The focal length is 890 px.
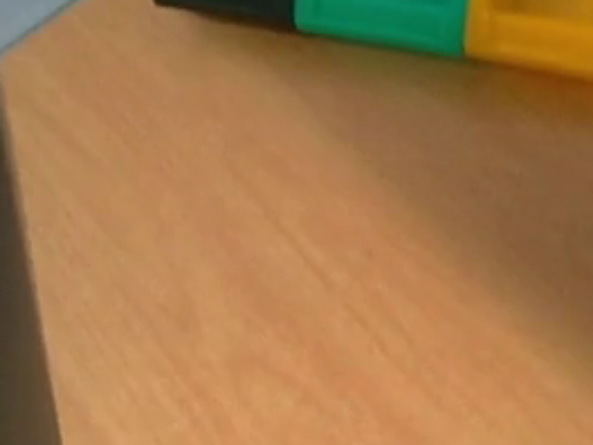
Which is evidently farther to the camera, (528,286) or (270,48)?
(270,48)

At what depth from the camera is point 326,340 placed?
0.50m

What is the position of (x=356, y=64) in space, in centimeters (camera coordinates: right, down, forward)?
(4.1, -10.9, 60.8)

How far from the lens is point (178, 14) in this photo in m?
0.69

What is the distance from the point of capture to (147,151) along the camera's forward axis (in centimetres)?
61.4

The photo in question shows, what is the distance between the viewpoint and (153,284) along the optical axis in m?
0.55

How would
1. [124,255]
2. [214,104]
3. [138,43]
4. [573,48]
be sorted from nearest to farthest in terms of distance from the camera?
1. [573,48]
2. [124,255]
3. [214,104]
4. [138,43]

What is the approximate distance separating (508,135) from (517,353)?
0.15 m

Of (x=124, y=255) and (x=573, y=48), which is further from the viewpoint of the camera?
(x=124, y=255)

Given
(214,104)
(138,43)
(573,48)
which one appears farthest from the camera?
(138,43)

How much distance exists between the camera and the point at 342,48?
0.62m

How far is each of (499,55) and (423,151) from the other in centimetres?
7.6

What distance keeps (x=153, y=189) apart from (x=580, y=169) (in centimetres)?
27.4

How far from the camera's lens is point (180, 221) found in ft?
1.88

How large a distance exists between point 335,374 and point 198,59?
0.28 metres

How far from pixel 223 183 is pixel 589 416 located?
0.27 m

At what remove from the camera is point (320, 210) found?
549 millimetres

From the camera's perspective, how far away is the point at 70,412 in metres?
0.52

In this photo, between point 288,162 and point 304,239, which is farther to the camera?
point 288,162

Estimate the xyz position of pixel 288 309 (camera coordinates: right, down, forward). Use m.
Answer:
(-0.004, 0.050, 0.517)

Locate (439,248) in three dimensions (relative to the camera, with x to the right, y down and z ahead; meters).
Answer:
(0.083, 0.015, 0.513)

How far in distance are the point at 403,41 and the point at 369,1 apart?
0.111 feet

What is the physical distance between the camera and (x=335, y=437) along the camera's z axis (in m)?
0.47
